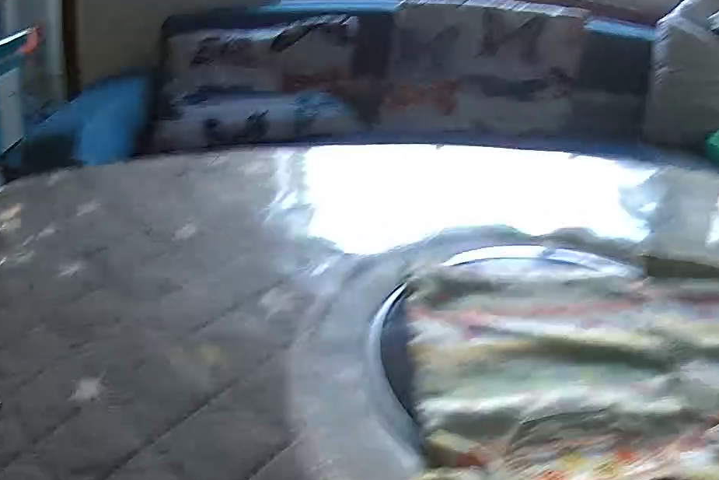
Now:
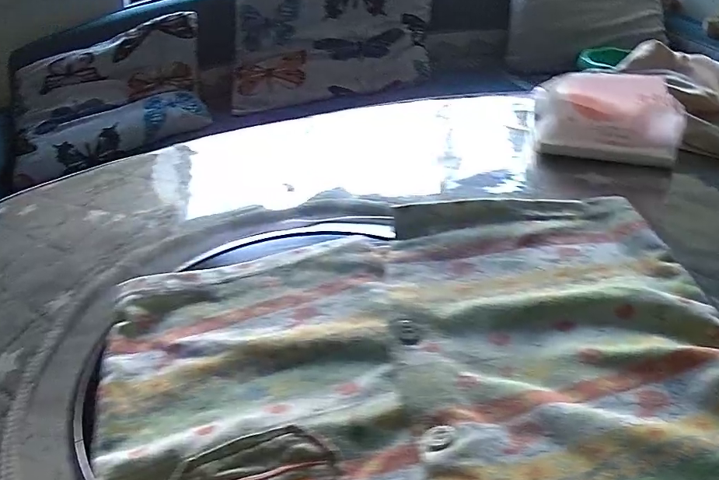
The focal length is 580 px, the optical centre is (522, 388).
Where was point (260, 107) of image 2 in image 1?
[410, 126]
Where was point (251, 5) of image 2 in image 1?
[410, 27]
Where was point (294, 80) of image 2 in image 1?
[444, 107]
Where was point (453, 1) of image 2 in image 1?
[598, 62]
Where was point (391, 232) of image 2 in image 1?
[639, 272]
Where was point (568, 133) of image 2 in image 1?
out of view
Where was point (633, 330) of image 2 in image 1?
out of view
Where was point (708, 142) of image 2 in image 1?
out of view
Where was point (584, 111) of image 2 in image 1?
out of view
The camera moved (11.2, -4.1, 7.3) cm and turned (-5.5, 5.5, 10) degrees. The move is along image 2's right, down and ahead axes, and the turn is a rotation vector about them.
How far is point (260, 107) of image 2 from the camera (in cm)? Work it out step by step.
Same point in image 1: (410, 126)
Lens distortion: too large to triangulate
Depth by eye ≈ 139.6 cm
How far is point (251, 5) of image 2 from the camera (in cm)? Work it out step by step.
Same point in image 1: (410, 27)
Lens distortion: too large to triangulate
Depth by eye ≈ 127.0 cm
